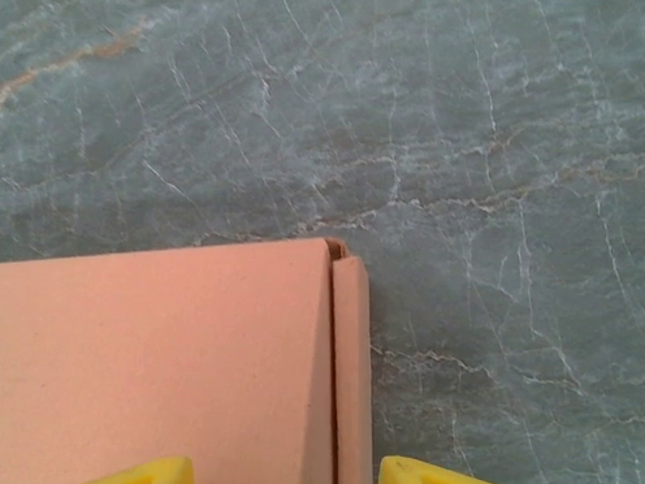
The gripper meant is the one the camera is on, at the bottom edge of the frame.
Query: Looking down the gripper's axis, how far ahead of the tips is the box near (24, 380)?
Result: 1.5 inches.
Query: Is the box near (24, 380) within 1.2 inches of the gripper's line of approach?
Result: No.
